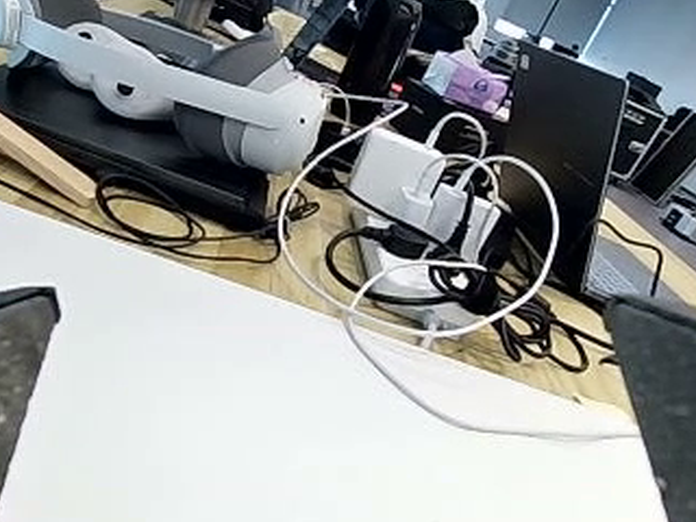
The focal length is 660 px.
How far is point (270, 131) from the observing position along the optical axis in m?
0.555

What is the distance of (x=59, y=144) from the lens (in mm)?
527

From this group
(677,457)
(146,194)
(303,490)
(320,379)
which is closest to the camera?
(677,457)

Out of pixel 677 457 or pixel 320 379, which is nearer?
pixel 677 457

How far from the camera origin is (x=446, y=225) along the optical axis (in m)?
0.596

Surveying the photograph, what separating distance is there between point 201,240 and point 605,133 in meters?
0.477

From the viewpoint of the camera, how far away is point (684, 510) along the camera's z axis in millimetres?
74

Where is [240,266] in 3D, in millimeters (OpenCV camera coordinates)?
(-84, 4, 508)

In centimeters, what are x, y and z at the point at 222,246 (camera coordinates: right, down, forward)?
(-10.0, -1.1, 52.1)

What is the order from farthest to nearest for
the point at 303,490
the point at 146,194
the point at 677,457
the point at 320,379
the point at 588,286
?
the point at 588,286 → the point at 146,194 → the point at 320,379 → the point at 303,490 → the point at 677,457

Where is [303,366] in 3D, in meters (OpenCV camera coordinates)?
(-0.029, 0.066, 0.411)

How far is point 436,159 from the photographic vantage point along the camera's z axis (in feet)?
1.993

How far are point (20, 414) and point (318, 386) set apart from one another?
325 mm

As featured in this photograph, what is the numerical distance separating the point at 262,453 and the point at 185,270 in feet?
0.564

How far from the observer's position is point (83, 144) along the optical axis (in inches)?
21.06

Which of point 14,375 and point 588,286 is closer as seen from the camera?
point 14,375

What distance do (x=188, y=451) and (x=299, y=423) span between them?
0.072m

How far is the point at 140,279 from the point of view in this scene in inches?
16.57

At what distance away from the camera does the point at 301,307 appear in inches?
18.73

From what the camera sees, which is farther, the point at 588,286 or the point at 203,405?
the point at 588,286

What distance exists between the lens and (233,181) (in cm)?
58.4

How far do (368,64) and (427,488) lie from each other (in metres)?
0.889

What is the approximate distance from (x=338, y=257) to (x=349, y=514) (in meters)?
0.302
